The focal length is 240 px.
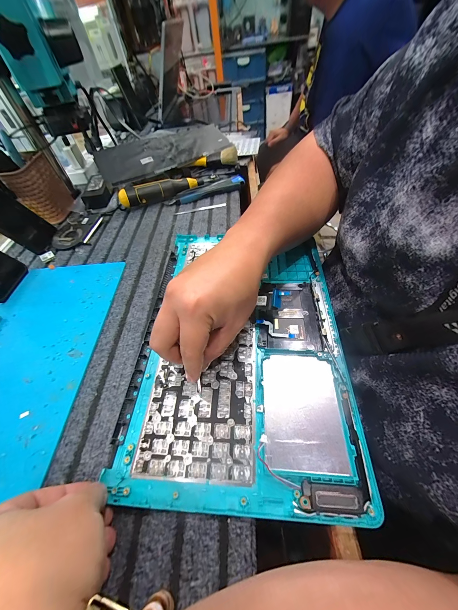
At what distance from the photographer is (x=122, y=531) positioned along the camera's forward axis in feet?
0.626

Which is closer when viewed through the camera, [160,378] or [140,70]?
[160,378]

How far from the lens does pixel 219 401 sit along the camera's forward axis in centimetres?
24.2

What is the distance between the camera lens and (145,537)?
0.187 metres

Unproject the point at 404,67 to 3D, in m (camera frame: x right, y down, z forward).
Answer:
(0.166, -0.225, 0.226)

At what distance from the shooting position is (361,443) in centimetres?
21.1

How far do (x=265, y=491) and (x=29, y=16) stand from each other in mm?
704

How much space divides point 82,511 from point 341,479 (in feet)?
0.613

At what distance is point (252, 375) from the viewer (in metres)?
0.256

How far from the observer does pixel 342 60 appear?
73.9cm

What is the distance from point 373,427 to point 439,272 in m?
0.150

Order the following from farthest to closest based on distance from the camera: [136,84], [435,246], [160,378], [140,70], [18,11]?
1. [140,70]
2. [136,84]
3. [18,11]
4. [160,378]
5. [435,246]

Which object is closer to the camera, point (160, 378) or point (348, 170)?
point (160, 378)

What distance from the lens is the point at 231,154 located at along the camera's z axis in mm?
564

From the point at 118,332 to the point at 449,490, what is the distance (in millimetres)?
338

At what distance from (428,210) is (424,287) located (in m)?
0.065

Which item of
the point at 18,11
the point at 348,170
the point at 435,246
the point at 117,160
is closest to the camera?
the point at 435,246

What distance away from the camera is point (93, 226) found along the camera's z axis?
0.458 m

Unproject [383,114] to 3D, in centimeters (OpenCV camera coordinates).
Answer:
(15.9, -19.6, 24.6)

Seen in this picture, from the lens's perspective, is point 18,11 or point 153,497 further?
point 18,11

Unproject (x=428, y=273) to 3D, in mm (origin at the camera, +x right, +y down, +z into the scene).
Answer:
(172, -28, 206)

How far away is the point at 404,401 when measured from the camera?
20.2 centimetres

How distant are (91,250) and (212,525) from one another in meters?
0.435
